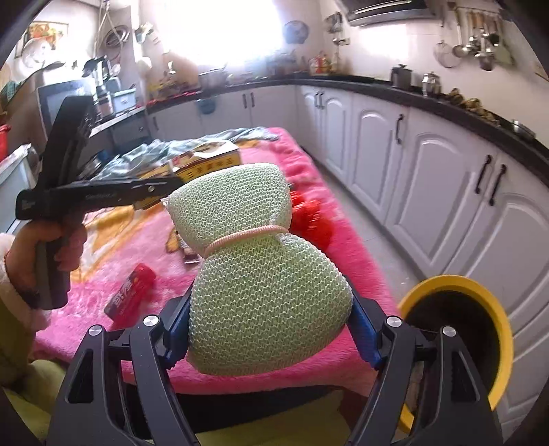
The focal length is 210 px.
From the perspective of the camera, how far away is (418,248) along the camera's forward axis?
0.731 meters

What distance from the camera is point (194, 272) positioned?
0.268 metres

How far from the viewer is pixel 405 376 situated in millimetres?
43

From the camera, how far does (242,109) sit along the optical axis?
1.541m

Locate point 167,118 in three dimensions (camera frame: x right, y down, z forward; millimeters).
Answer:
(-863, -877, 1418)

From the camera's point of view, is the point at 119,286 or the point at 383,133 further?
the point at 383,133

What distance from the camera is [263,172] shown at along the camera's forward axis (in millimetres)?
131

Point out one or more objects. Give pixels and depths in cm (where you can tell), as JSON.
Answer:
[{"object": "red packet", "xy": [132, 292], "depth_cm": 21.6}, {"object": "blanket-covered table", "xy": [243, 385], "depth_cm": 15.9}, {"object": "carton", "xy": [206, 160], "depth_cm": 21.6}, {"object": "crumpled red bag", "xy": [311, 220], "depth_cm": 26.0}, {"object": "round yellow-rimmed bin", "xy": [478, 320]}]

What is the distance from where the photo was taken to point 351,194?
1333mm

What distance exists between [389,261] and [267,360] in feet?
3.326

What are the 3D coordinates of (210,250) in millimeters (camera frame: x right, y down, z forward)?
(-30, 12, 99)

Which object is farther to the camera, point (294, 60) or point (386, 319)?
point (294, 60)

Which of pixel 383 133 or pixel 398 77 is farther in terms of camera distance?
pixel 398 77

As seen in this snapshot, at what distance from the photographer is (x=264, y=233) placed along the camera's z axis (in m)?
0.102

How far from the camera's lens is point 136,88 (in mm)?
1304

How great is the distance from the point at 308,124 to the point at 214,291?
1723mm

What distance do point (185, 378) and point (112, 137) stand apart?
1950 millimetres
